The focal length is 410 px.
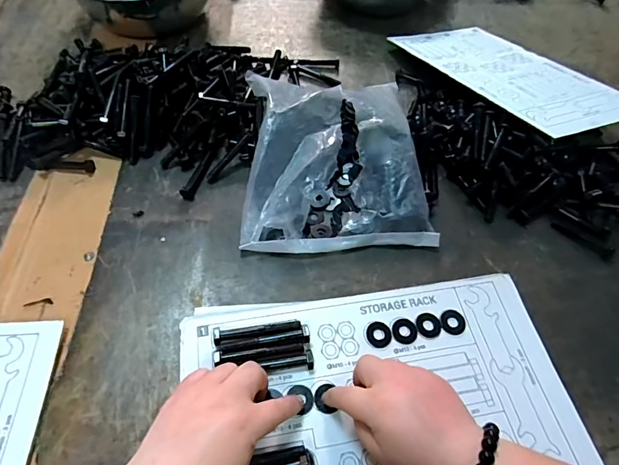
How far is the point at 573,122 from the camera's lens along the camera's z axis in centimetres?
47.7

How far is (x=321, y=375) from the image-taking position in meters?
0.363

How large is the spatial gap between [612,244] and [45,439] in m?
0.611

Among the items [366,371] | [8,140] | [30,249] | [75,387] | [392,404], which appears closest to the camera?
[392,404]

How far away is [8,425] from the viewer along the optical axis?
34.4cm

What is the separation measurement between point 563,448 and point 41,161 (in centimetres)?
62.0

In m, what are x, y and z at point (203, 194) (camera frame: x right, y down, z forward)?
(-0.129, -0.046, 0.493)

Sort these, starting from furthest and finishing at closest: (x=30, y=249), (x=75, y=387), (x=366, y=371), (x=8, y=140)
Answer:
(x=8, y=140) > (x=30, y=249) > (x=75, y=387) > (x=366, y=371)

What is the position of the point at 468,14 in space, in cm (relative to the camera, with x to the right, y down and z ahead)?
(29.8, -40.7, 76.0)

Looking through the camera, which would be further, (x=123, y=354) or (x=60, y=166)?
(x=60, y=166)

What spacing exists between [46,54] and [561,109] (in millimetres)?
747

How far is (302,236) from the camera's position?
461 millimetres

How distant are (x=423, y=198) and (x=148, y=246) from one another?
1.036 ft

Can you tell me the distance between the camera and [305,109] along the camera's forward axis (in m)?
0.493

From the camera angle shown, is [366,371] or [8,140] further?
[8,140]

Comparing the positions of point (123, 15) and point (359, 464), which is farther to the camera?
point (123, 15)

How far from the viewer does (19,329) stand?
38.7 cm

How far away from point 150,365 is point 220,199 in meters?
0.199

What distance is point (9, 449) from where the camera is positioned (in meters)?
0.335

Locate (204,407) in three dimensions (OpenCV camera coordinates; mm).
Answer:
(-73, 121, 282)

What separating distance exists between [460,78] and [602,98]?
7.21 inches

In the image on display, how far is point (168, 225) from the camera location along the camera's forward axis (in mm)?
465

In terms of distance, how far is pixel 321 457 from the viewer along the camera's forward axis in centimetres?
32.7
